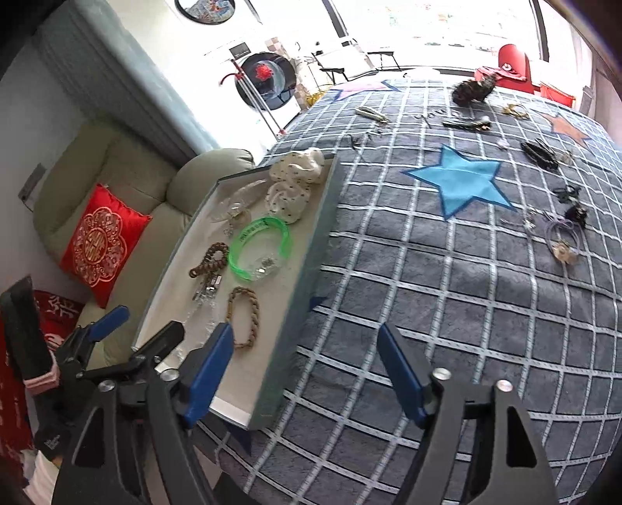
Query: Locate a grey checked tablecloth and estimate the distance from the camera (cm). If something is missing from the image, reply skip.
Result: (447, 311), 15.9 cm
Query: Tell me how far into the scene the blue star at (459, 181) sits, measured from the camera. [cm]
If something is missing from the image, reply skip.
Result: 21.2 cm.
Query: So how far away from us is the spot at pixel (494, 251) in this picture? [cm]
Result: 16.1 cm.
